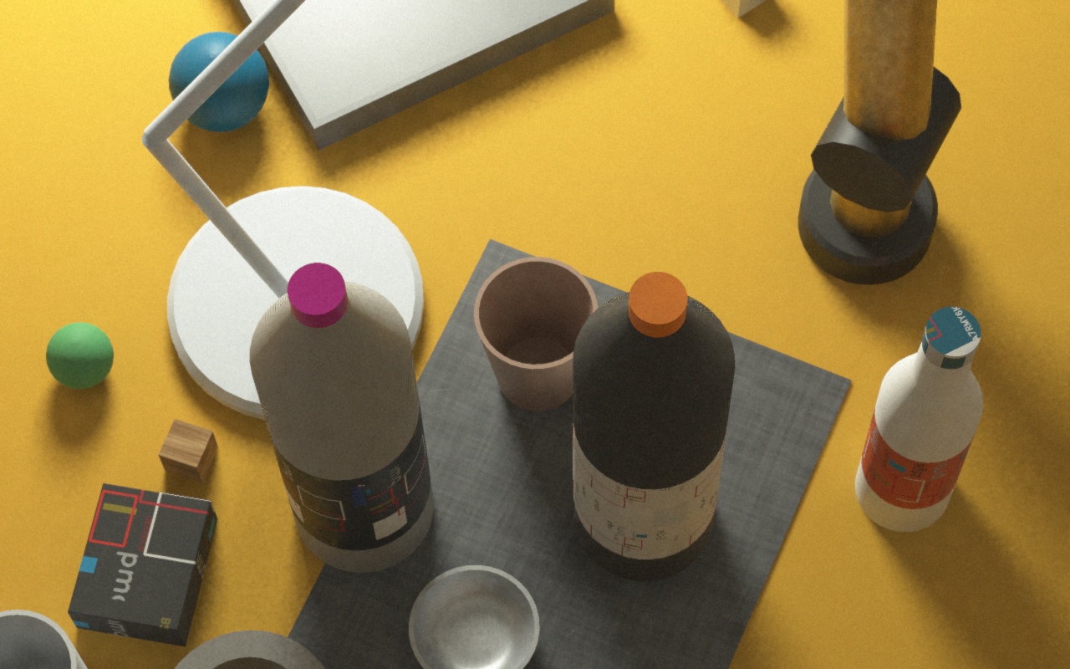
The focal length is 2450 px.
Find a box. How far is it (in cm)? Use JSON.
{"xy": [143, 564], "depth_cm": 149.8}
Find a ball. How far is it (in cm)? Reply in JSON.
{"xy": [79, 355], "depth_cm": 154.9}
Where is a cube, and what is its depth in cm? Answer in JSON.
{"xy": [188, 450], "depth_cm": 153.6}
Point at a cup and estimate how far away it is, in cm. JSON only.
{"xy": [533, 328], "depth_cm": 157.8}
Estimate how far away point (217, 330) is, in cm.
158.0
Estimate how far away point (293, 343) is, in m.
1.29
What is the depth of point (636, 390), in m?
1.29
